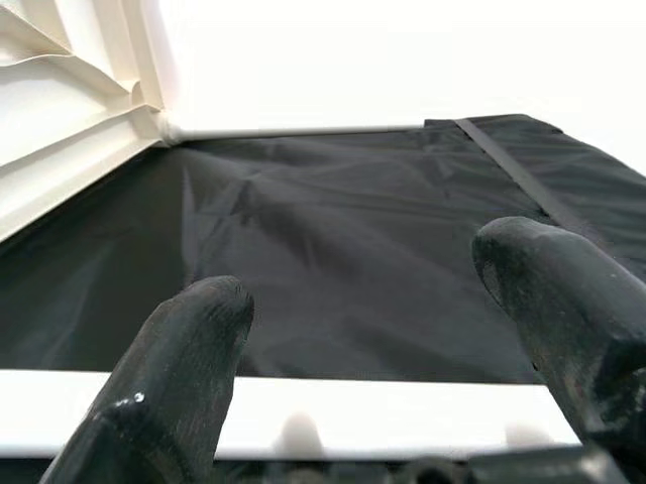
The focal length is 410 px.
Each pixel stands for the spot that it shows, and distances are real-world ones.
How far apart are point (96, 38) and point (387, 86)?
35.7 centimetres

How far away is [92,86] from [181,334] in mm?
487

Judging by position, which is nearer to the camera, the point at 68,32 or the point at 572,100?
the point at 68,32

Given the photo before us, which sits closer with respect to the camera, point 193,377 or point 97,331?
point 193,377

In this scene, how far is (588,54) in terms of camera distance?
0.519 m

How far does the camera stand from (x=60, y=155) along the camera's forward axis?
1.378 feet

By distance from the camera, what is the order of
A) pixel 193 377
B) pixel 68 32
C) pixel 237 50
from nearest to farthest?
1. pixel 193 377
2. pixel 68 32
3. pixel 237 50

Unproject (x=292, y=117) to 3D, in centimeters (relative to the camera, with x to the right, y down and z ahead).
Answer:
(-4.6, -17.5, 59.5)

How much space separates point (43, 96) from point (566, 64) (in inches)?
23.79

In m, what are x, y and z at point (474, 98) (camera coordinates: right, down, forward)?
(0.206, -0.190, 0.555)

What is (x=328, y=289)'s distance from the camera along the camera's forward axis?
10.48 inches

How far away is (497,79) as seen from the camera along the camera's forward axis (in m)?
0.540

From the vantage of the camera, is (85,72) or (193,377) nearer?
(193,377)

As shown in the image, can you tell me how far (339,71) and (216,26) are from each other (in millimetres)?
170

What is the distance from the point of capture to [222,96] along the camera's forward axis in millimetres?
583

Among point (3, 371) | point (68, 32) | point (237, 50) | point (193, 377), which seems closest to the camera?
point (193, 377)

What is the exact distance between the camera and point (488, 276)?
9.8 centimetres

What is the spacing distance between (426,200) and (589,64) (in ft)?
1.197

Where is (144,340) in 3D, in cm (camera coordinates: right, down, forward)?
(-3.0, 1.7, 6.9)

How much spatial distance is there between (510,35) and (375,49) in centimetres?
16.9

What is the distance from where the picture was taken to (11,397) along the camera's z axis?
18.1cm

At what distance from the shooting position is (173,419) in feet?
0.205

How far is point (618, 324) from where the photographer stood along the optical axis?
5.9 centimetres
